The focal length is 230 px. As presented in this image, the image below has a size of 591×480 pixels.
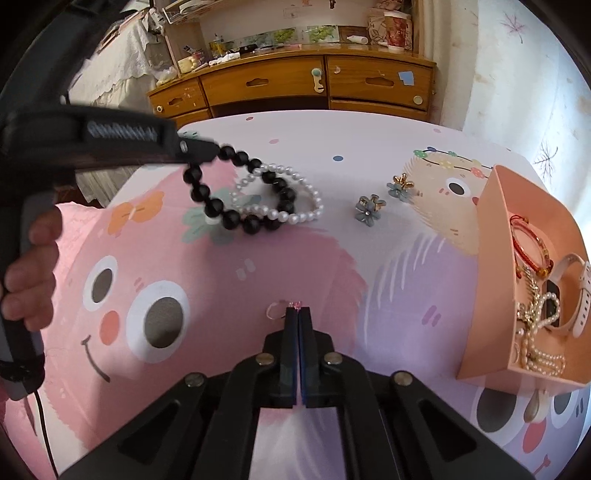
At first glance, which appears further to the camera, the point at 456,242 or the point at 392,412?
the point at 456,242

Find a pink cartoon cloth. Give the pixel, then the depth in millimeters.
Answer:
(185,281), 162 millimeters

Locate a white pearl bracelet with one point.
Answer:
(296, 214)

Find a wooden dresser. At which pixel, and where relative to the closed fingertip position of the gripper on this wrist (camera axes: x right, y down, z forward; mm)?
(296, 85), offset (-2, -606, 476)

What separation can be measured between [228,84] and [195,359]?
35.27 inches

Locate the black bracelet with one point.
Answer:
(236, 218)

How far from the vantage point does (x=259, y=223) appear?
0.167m

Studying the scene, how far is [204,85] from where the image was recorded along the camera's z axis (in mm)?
653

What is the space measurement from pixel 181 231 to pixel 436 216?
0.229 m

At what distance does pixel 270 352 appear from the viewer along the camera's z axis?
0.283 ft

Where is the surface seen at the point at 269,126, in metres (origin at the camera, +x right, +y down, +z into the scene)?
(-0.039, -0.186, 0.289)

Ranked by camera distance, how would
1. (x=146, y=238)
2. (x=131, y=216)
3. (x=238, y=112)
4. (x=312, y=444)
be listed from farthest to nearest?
1. (x=238, y=112)
2. (x=131, y=216)
3. (x=146, y=238)
4. (x=312, y=444)

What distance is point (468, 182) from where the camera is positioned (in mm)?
182

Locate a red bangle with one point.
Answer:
(525, 244)

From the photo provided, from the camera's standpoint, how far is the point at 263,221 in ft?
0.560

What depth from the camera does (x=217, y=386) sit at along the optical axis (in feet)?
0.219

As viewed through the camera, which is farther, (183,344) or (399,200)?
(399,200)

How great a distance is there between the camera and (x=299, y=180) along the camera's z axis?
0.634 feet

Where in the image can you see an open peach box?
[495, 281]

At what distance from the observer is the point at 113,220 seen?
232 mm

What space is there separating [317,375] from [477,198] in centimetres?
22.4

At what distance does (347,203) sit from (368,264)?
60 mm

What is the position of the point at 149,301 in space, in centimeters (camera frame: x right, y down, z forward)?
(-12.2, 3.9, 15.6)
